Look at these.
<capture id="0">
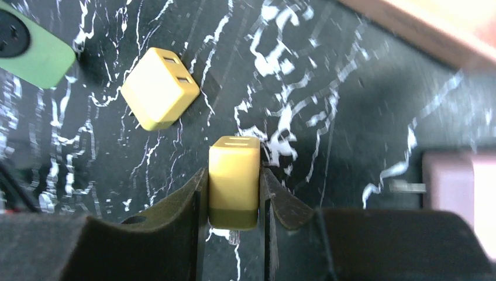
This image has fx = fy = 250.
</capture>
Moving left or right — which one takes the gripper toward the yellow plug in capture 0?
left

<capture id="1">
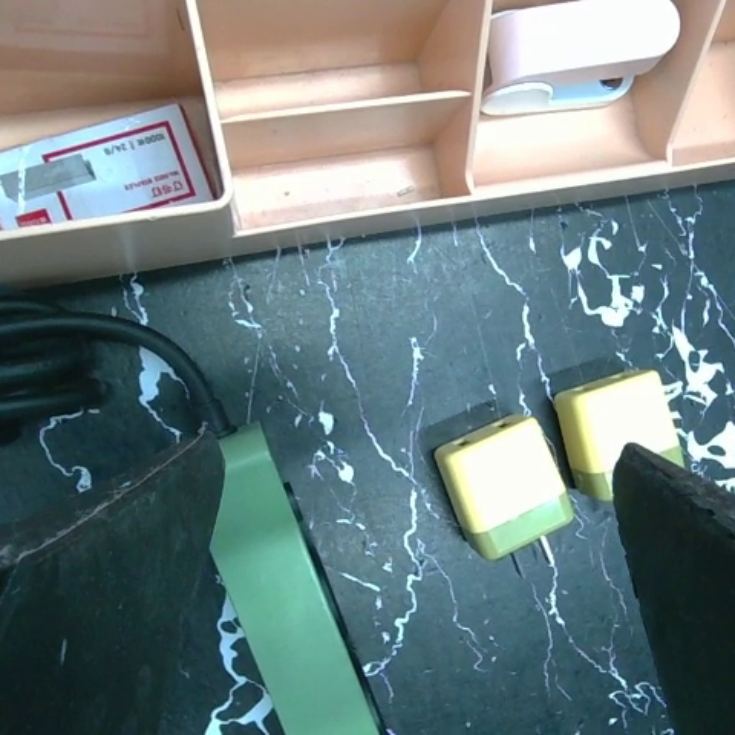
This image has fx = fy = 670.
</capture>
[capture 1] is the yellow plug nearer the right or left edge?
right

